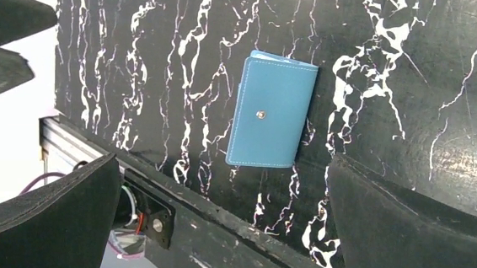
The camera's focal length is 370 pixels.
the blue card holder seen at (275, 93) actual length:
110 mm
